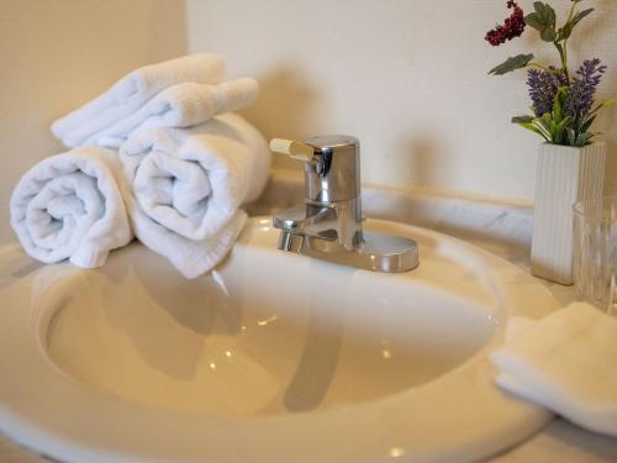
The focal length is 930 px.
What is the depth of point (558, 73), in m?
0.897
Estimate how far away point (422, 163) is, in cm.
108.2
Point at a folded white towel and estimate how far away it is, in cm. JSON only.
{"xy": [135, 94], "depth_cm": 99.7}
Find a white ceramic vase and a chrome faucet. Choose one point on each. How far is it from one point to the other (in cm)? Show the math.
White ceramic vase: pixel (559, 201), depth ≈ 90.3 cm
Chrome faucet: pixel (336, 210), depth ≈ 96.3 cm
Offset in the image plane ≈ 21.6 cm
Depth offset = 96.3 - 90.3 = 6.0 cm
Distance = √(offset in the image plane² + depth offset²) = √(21.6² + 6.0²) = 22.4 cm
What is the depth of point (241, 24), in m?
1.192
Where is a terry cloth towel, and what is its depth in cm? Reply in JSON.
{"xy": [180, 109], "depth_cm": 97.3}
